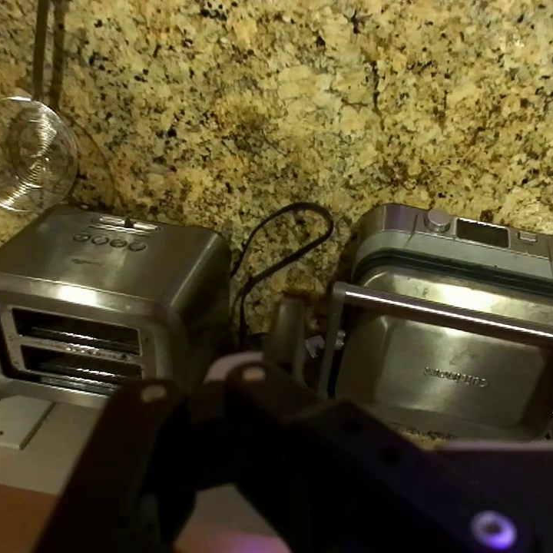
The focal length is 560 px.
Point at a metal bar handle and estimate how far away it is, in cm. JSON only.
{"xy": [417, 309], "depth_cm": 58.7}
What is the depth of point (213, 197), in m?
0.735
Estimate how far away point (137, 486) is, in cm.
8.4
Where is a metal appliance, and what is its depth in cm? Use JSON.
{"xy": [96, 296], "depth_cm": 62.5}
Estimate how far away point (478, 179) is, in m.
0.690
